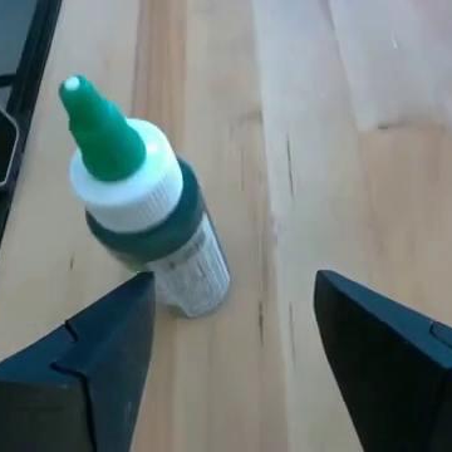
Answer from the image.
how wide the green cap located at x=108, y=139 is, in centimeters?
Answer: ~1.2 centimeters
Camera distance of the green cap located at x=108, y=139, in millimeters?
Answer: ~91 millimeters
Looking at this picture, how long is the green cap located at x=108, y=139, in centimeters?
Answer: ~2.5 centimeters
